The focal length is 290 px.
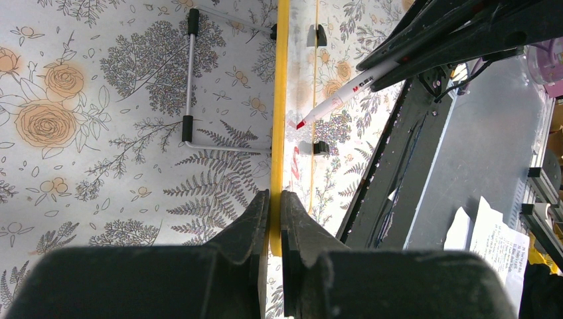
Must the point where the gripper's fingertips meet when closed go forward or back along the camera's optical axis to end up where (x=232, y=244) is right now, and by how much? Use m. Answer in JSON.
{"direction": "back", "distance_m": 0.073}

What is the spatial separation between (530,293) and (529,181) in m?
0.393

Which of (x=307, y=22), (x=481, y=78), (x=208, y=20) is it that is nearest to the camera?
(x=208, y=20)

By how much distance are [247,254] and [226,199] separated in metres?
0.256

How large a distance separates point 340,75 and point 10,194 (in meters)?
0.385

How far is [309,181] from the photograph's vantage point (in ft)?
1.234

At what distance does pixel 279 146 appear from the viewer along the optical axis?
0.144 metres

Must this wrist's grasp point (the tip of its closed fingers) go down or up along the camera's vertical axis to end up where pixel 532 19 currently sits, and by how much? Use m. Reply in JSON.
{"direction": "up", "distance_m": 0.083}

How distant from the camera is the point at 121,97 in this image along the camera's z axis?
266 millimetres

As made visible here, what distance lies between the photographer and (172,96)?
0.290 m

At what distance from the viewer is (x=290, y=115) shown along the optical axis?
36.5cm

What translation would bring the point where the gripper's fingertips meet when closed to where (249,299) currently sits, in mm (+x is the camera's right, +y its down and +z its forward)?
(-5, 10, -90)

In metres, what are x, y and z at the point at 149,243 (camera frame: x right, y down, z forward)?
(-0.128, 0.078, 0.273)

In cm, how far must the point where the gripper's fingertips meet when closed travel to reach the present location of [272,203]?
2.4

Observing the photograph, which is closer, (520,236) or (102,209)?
(102,209)

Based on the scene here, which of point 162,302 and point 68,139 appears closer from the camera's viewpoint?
point 162,302

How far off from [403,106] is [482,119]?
283 millimetres

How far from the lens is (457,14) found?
143 mm

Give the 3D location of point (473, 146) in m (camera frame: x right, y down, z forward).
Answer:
(0.408, -0.034, 0.604)

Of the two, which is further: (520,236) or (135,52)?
(520,236)

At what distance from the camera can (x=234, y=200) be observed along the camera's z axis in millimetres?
321

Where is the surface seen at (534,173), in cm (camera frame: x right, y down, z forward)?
(66.6, 3.0, 74.8)

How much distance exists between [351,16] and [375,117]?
6.19 inches

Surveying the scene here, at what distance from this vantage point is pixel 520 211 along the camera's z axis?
71.9cm

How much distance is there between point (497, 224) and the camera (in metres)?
0.621

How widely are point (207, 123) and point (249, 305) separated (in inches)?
10.55

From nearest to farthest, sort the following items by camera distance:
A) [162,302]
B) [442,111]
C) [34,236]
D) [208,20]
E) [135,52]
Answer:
[162,302] → [34,236] → [135,52] → [208,20] → [442,111]
